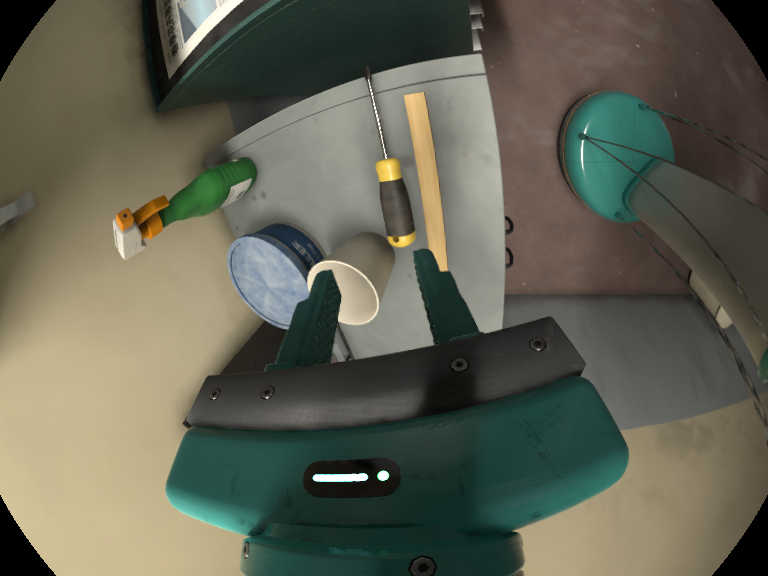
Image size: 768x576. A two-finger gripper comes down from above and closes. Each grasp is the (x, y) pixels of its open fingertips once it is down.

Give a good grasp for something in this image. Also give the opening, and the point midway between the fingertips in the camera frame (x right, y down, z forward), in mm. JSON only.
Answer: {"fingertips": [[370, 157], [407, 150]], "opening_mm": 43, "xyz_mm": [5, -148, 265]}

